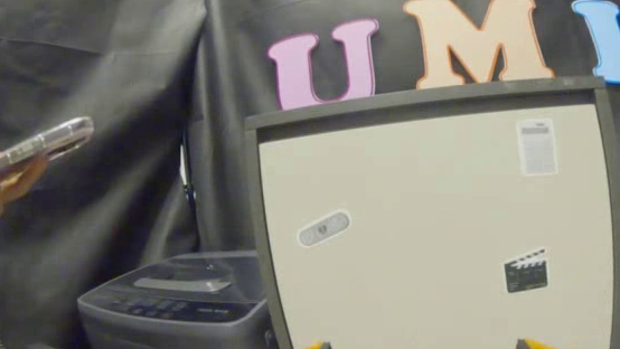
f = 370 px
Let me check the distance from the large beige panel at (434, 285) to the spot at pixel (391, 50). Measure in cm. 67.3 centimeters.
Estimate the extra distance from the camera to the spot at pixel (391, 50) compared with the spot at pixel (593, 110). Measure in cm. 55.4 centimeters.
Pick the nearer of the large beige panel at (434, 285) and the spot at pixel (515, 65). The large beige panel at (434, 285).
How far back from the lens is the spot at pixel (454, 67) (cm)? 70.6 centimeters.
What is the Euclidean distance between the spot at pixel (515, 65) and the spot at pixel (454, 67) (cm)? 13.1 centimeters.
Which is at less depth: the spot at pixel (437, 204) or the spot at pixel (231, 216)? The spot at pixel (437, 204).
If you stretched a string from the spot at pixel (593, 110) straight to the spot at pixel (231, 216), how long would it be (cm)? 80.8 centimeters.
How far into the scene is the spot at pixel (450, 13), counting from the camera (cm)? 71.0 centimeters.
